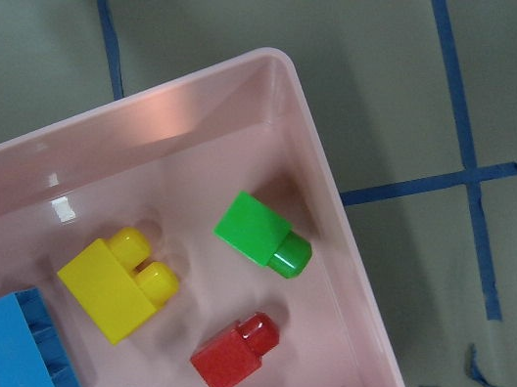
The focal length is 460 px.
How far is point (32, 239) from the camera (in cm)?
33.8
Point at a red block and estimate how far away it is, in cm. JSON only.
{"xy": [229, 357], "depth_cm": 29.9}
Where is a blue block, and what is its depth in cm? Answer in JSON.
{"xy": [26, 368], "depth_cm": 30.3}
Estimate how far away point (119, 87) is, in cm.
33.9
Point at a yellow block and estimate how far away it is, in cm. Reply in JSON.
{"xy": [119, 297], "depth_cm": 30.0}
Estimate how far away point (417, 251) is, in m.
0.325
